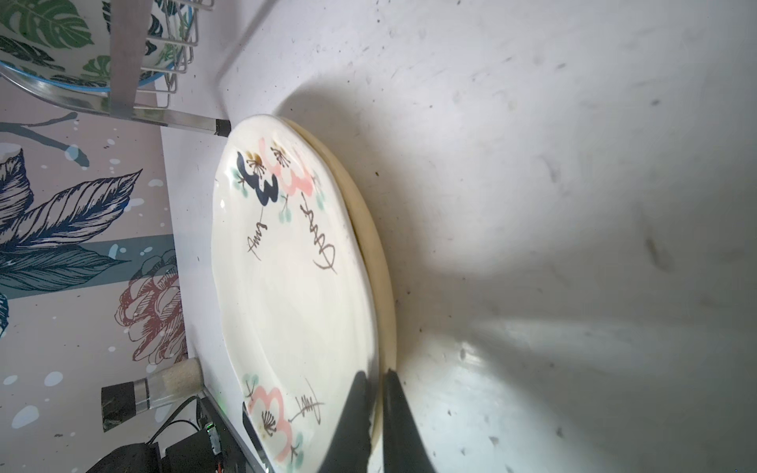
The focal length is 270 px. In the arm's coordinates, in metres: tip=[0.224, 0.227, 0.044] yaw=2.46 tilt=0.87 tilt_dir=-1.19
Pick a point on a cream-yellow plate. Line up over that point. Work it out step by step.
Cream-yellow plate: at (366, 229)
Where the gripper would land: (425, 352)
Error right in the image ≈ -0.008 m
Error up in the image ≈ 0.051 m
Image right, in the arm's axes = (cos(yaw), sin(yaw)) = (cos(2.46), sin(2.46)) = (-0.777, 0.630)
Image up, in the arm's axes = (-sin(yaw), cos(yaw)) = (-0.630, -0.777)
Move = error right × image right + error up × image up = -0.008 × (-0.777, 0.630) + 0.051 × (-0.630, -0.777) = (-0.026, -0.045) m
Target = tip + move = (0.224, 0.227) + (-0.026, -0.045) = (0.198, 0.182) m
Distance to move = √((-0.026)² + (-0.045)²) = 0.052 m
Lined up before the move (within 0.02 m)? 0.052 ≥ 0.02, so no
